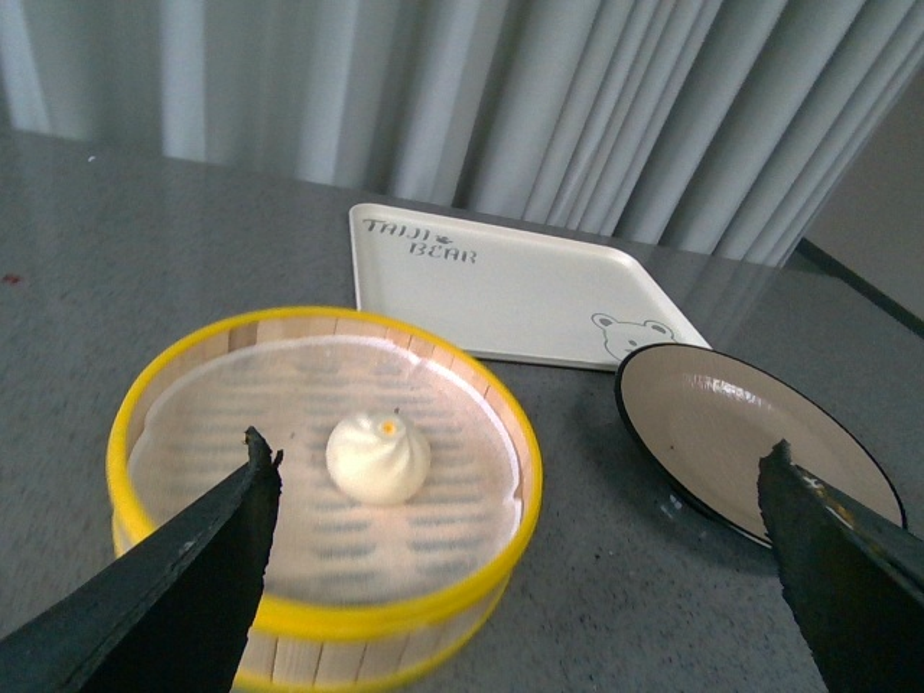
What is the forward (approach-axis) distance from the jaw tips to the round yellow-rimmed wooden steamer basket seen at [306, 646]?
Answer:
Around 0.058 metres
If you want to line up with the beige plate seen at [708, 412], is it a left or a right move?
Answer:
Right
how much left or right till im lined up with the round yellow-rimmed wooden steamer basket
Answer:
Left 0.069 metres
How much does the wrist need to advance for the fingertips to be even with the beige plate?
Answer:
Around 0.323 metres
